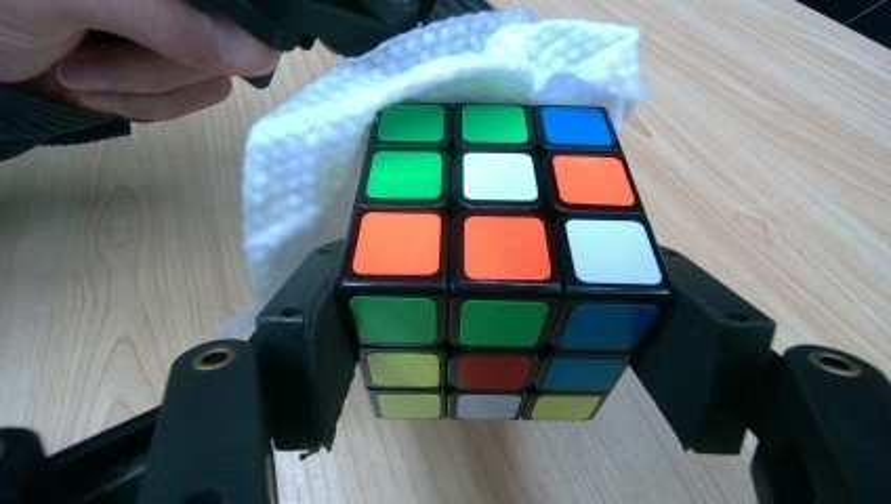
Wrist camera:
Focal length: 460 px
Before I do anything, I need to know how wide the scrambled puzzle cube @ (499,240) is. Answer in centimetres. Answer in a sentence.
From the image, the width of the scrambled puzzle cube @ (499,240) is estimated at 4.9 cm.
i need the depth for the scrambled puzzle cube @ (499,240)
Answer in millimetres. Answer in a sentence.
From the viewpoint of this photo, the scrambled puzzle cube @ (499,240) is 72 mm away.
